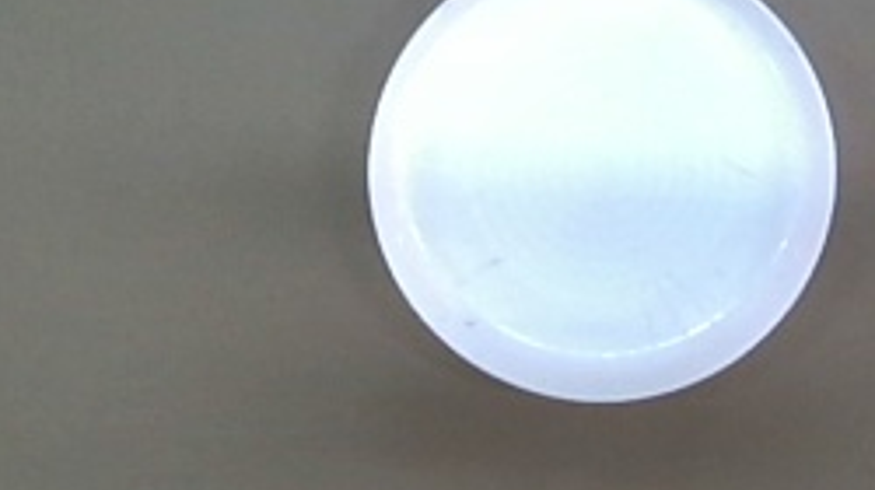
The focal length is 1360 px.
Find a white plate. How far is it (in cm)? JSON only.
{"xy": [603, 169], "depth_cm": 54.5}
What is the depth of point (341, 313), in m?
0.56
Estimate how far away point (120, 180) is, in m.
0.55
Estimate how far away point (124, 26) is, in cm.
53.6
